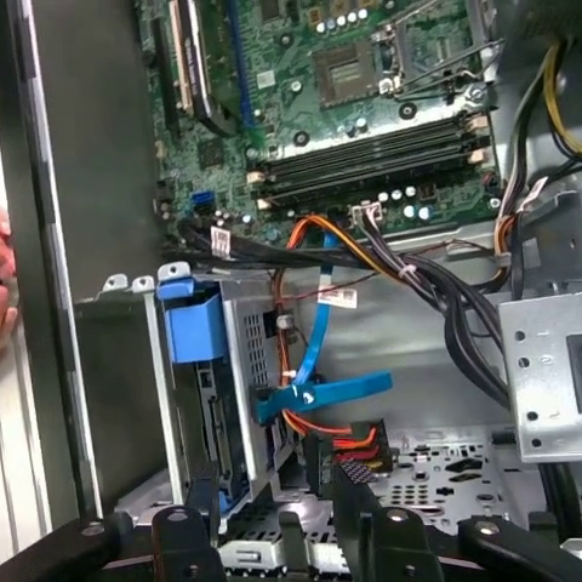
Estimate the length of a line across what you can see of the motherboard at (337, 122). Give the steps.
Physical size: about 24.9 cm
Edge pixels: (154, 122), (489, 122)
Apparent size = 489 - 154 = 335 px
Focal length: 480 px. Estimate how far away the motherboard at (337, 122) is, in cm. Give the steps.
Depth = focal length * physical size / apparent size = 480 * 24.9 / 335 = 35.7 cm
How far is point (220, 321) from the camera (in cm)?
23.8
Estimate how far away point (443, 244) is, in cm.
32.7
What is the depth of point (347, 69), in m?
0.339
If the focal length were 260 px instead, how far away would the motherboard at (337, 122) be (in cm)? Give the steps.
Depth = focal length * physical size / apparent size = 260 * 24.9 / 335 = 19.3 cm
